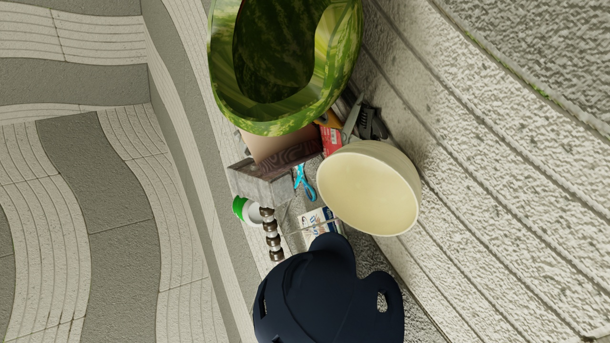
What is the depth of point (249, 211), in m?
1.228
